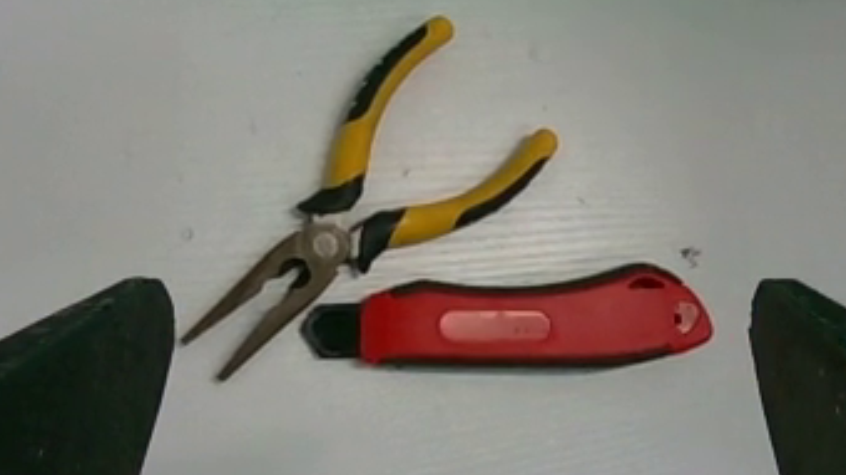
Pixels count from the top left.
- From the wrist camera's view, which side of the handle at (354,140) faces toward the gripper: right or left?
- Right
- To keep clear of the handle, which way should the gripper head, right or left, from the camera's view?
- Right
